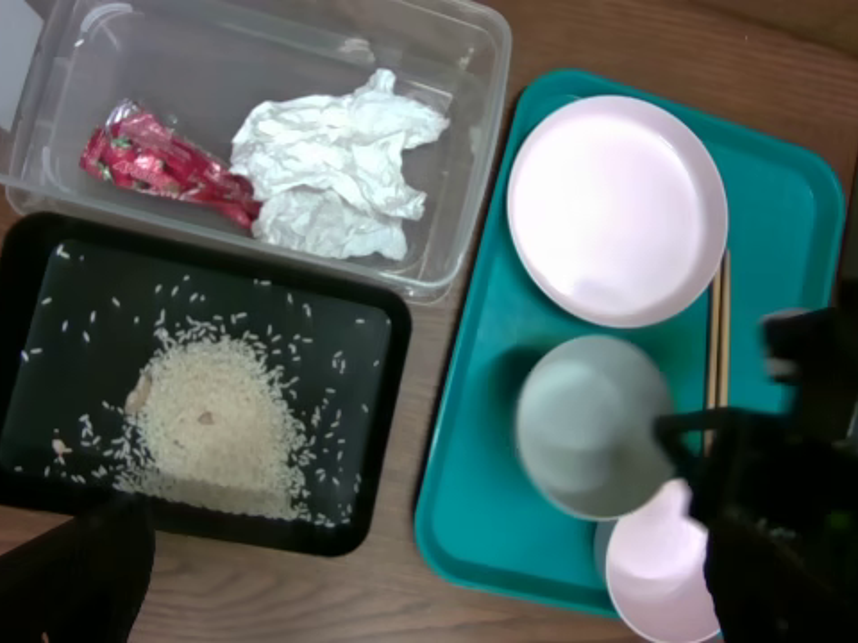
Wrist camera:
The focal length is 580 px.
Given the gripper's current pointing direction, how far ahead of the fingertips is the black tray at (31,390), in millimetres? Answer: 266 mm forward.
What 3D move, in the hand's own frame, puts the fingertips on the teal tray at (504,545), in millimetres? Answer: The gripper should go 56 mm right, 281 mm down and 257 mm forward.
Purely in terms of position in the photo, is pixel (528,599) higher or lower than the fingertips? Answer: Pixel (528,599) is lower in the photo.
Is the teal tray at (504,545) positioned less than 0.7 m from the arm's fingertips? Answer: yes
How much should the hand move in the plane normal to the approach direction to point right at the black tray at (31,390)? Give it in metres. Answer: You'd move 0.278 m left and 0.145 m down.
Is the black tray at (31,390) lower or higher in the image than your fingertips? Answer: The black tray at (31,390) is higher in the image.
